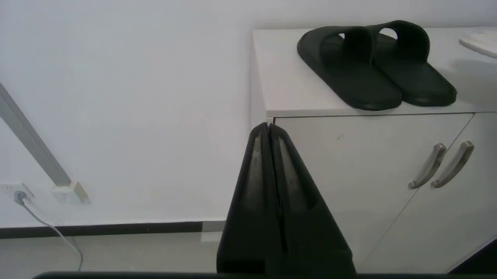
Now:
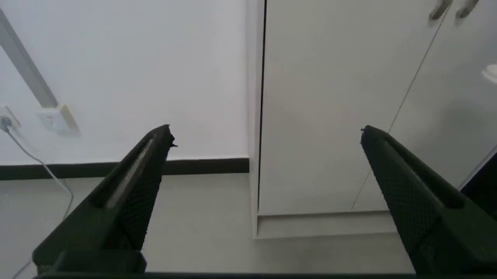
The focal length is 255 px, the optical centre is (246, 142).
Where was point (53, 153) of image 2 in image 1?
[63, 217]
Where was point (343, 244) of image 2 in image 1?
out of view
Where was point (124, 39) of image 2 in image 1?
[136, 136]
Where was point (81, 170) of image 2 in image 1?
[89, 230]
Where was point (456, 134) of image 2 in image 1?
[433, 245]
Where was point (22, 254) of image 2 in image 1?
out of view
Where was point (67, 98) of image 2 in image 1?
[80, 176]
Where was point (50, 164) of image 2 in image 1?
[59, 226]
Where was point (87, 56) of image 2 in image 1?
[100, 148]
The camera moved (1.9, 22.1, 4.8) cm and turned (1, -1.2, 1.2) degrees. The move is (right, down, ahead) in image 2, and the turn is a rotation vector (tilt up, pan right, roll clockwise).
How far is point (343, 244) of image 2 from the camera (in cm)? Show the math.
Same point in image 1: out of view, so can't triangulate
Depth ≈ 64.7 cm
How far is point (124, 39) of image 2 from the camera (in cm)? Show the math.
Same point in image 1: (136, 136)
Lens distortion: small
Without the rotation = (136, 136) rotated by (-1, 1.2, -1.2) degrees = (142, 143)
Disparity in y = 143 - 39 = 104 px
Pixels from centre = 143 - 142 = 1 px
Depth = (focal length · move down - pixels from centre · move ahead) / disparity = (255 · 22.1 - 1 · 4.8) / 104 = (5635.5 - 4.8) / 104 = 5630.7 / 104 = 54.1 cm
